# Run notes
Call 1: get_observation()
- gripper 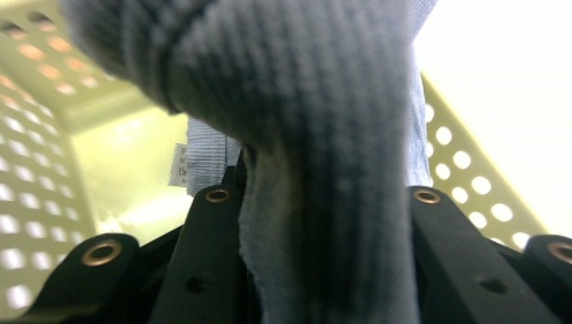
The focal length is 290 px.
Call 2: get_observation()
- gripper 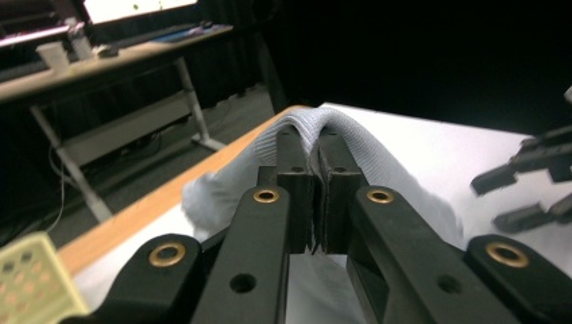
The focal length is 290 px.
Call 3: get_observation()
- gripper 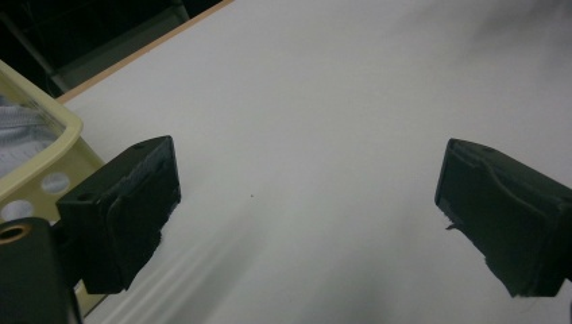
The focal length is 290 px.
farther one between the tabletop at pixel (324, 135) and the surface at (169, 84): the surface at (169, 84)
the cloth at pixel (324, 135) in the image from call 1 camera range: 55 millimeters
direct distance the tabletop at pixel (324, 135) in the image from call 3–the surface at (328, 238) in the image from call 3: 79 millimeters
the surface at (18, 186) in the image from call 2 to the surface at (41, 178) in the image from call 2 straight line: 93 millimeters
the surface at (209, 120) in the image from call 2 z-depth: 2324 millimeters
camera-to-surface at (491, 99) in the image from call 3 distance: 189 millimeters
